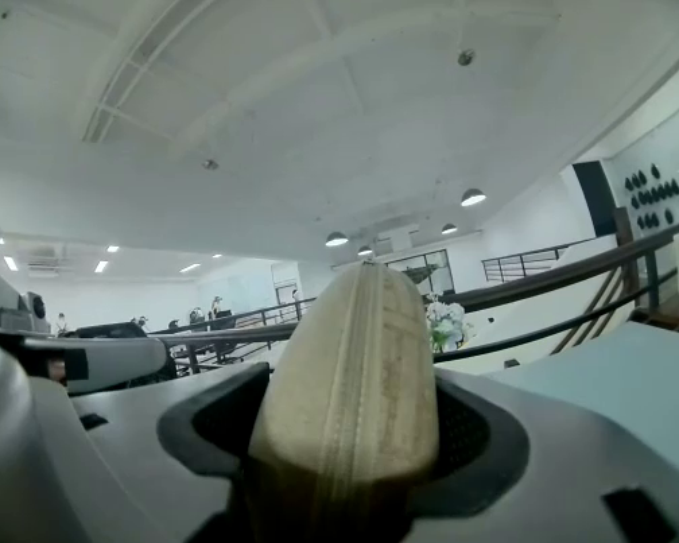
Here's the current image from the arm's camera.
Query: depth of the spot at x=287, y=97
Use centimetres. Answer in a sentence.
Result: I'd say 202 cm.
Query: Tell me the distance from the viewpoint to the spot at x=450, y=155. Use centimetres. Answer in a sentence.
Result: I'd estimate 349 cm.
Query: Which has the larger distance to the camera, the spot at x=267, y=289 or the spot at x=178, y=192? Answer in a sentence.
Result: I think the spot at x=267, y=289.
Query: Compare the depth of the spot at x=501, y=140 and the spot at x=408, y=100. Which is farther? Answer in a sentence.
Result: I think the spot at x=501, y=140.
